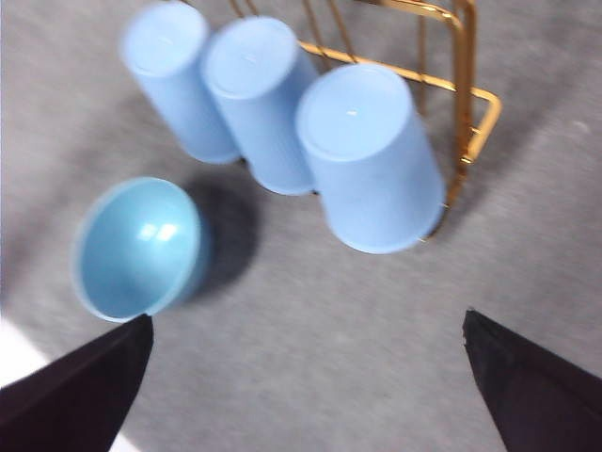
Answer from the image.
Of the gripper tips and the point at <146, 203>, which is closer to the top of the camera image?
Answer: the point at <146, 203>
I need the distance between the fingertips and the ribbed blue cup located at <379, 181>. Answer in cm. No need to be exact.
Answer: ~11 cm
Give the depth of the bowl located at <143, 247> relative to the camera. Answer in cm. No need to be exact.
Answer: ~39 cm
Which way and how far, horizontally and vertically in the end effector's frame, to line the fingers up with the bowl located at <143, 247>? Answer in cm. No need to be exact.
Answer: 15 cm to the left, 9 cm down
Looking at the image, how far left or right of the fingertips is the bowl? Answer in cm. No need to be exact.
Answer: 15 cm to the left
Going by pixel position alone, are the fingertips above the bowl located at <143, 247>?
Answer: no
